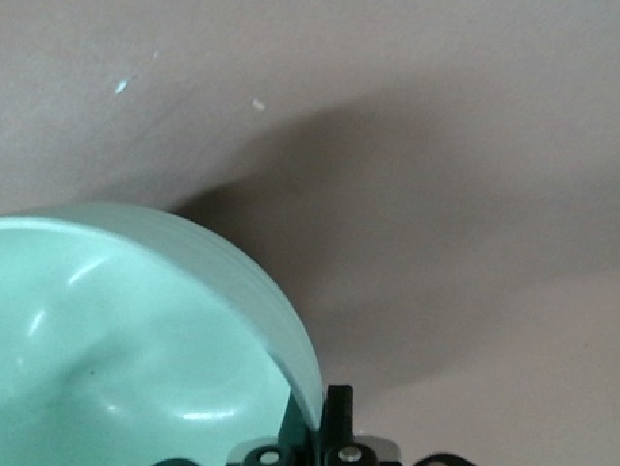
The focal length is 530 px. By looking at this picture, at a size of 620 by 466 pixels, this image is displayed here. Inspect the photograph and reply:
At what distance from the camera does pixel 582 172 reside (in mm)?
199

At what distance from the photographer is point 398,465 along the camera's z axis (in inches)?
4.74

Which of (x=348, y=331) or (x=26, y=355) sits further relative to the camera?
(x=348, y=331)

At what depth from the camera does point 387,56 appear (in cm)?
19.8

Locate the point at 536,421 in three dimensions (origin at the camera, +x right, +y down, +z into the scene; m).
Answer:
(0.110, 0.091, 0.245)

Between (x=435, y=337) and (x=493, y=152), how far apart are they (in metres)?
0.090

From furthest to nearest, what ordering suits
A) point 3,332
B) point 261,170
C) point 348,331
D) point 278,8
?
1. point 348,331
2. point 261,170
3. point 278,8
4. point 3,332

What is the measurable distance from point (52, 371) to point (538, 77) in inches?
8.11

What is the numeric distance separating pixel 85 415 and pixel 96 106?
0.405ft

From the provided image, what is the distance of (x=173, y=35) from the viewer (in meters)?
0.211

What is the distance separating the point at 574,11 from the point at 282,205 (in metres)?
0.136

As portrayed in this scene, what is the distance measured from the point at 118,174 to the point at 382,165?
11.6 cm

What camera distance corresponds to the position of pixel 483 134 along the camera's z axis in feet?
0.661

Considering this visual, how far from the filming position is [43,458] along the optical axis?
0.586ft

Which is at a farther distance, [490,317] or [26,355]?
[490,317]

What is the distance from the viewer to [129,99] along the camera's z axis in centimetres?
22.4

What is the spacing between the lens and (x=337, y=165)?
0.217 m

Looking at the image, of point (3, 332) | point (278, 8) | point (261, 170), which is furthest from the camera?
point (261, 170)

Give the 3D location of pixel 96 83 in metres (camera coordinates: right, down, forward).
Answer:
(-0.088, -0.062, 0.224)

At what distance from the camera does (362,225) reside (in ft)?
0.739

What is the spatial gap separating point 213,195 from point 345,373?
0.105 meters

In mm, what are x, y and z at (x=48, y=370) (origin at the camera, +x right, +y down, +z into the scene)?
(-90, 48, 190)

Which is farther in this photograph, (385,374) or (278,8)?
(385,374)
